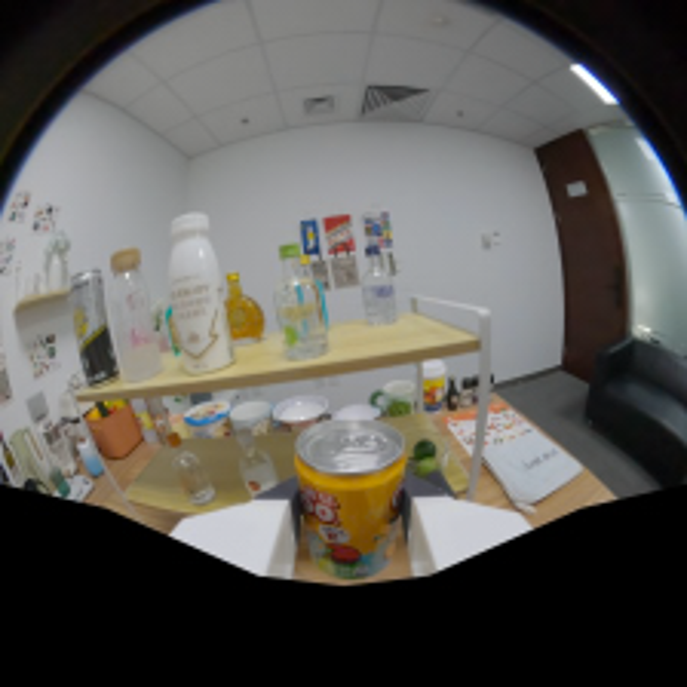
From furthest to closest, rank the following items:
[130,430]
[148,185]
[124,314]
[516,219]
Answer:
[516,219] > [148,185] > [130,430] > [124,314]

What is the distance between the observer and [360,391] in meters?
2.174

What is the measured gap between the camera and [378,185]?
182.7 cm

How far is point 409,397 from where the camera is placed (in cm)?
68.4

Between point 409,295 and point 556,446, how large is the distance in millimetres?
1730

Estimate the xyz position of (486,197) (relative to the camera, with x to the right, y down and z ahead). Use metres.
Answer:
(1.269, -1.318, 1.867)

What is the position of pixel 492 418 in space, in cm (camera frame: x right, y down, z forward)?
(39.5, 19.5, 61.7)

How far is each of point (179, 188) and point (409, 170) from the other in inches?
75.11

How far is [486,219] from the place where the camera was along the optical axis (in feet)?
6.273

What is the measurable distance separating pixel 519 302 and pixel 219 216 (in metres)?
2.732

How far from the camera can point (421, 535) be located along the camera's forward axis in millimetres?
69

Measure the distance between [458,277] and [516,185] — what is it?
1274mm

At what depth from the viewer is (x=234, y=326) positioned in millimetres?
321

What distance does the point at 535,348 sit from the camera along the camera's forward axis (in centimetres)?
220.4

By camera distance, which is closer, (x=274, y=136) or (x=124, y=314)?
(x=124, y=314)

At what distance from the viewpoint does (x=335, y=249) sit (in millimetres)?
1927

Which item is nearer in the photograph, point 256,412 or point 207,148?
point 256,412
